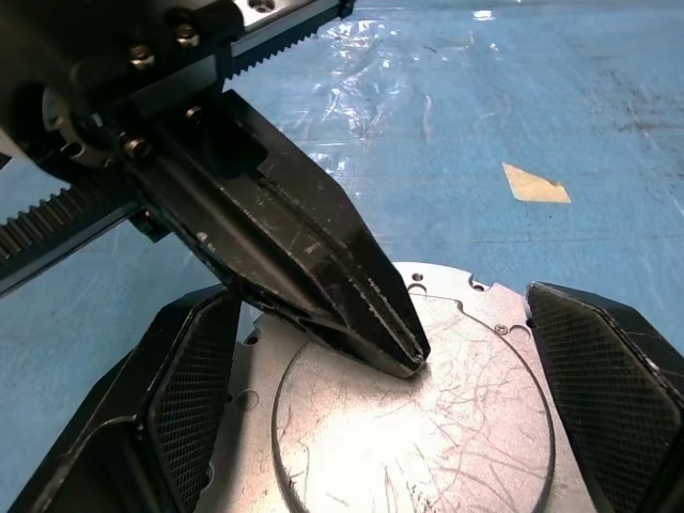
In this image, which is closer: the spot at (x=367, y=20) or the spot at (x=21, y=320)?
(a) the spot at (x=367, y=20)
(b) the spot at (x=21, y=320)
b
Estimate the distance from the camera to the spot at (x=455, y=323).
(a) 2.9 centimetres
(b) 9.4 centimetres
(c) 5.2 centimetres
b
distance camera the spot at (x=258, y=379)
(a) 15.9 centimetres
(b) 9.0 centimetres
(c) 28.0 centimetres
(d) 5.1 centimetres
b
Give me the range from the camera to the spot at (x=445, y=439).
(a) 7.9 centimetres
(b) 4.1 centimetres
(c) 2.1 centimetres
a
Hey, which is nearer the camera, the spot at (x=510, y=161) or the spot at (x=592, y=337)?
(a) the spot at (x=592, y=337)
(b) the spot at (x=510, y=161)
a
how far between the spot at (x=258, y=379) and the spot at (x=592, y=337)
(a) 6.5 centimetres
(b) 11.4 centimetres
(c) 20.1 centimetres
a
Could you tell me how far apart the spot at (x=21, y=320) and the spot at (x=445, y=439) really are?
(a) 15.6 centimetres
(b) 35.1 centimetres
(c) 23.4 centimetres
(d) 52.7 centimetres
a
